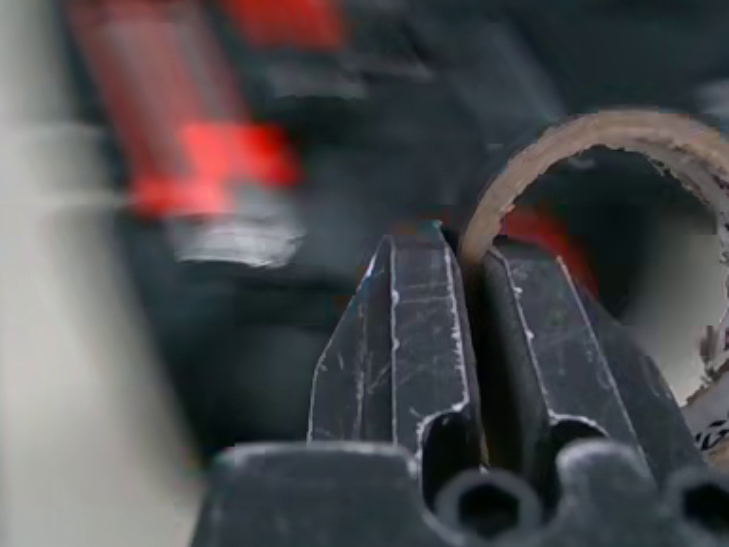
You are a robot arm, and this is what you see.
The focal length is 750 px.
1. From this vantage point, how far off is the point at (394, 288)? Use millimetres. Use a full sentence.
The range from the camera to the point at (394, 288) is 78 millimeters.
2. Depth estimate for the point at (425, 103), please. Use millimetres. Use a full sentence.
Along the camera's viewing axis, the point at (425, 103) is 199 millimeters out.
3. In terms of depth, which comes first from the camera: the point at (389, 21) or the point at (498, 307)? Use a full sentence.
Of the point at (389, 21) and the point at (498, 307), the one in front from the camera's view is the point at (498, 307).
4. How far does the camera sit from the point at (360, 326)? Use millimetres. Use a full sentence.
Looking through the camera, the point at (360, 326) is about 77 millimeters away.
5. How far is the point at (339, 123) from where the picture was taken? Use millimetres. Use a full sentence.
The point at (339, 123) has a depth from the camera of 207 millimeters.
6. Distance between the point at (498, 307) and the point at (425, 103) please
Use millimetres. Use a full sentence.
The distance separating the point at (498, 307) and the point at (425, 103) is roughly 131 millimeters.
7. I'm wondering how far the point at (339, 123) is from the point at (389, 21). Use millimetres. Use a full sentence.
Between the point at (389, 21) and the point at (339, 123), the distance is 32 millimeters.
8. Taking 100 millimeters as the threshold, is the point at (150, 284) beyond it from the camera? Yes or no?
yes
